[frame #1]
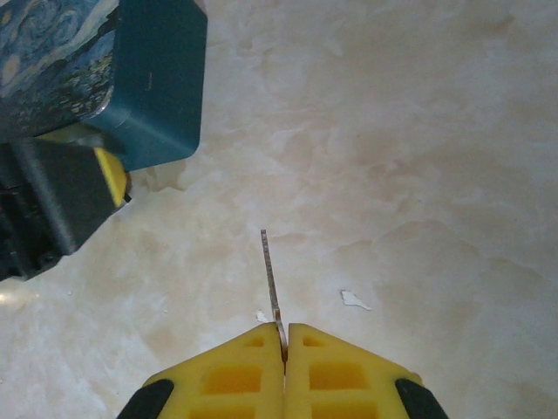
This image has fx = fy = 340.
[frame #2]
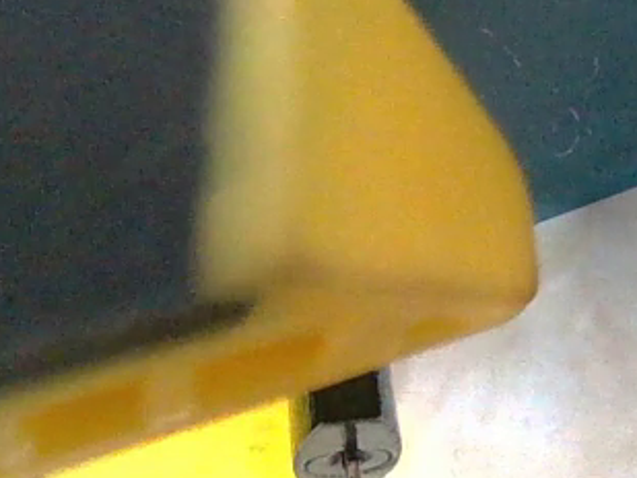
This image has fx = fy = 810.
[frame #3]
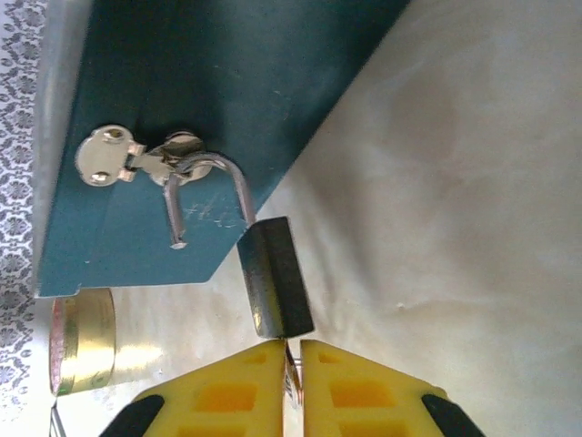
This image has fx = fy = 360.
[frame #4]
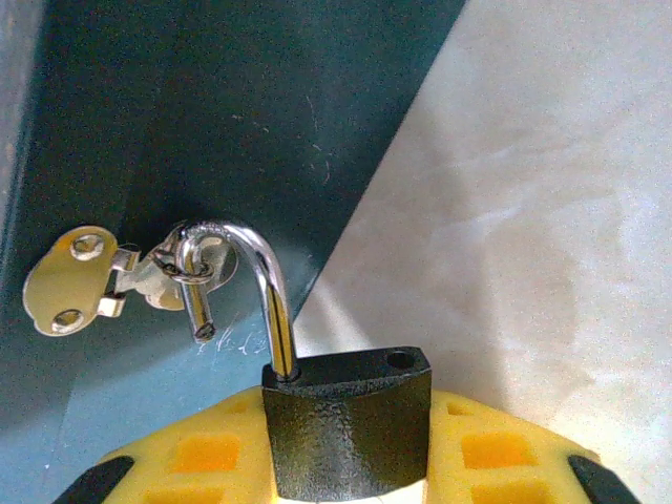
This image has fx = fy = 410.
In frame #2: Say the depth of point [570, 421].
4.8 in
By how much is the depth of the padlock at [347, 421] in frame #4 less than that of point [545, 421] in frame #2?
2.0 in
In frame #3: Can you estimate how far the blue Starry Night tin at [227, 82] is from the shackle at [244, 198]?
1.3 in
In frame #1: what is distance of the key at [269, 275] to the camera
7.5 in
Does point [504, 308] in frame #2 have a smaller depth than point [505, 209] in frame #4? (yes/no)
yes
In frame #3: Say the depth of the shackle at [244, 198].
4.3 in
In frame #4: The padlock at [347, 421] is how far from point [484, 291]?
1.6 in
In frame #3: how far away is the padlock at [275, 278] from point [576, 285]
2.4 in
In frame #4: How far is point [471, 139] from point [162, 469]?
3.4 in
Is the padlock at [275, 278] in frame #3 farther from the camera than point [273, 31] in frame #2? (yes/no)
yes
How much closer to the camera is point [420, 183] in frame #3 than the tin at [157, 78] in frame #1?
4.3 in
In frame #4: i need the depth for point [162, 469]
2.4 in
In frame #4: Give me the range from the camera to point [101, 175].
2.5 in
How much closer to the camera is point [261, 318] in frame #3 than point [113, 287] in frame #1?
6.2 in
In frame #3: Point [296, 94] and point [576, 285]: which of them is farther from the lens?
point [296, 94]
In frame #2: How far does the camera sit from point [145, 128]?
1.6 in
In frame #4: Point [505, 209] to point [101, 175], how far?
2.9 in
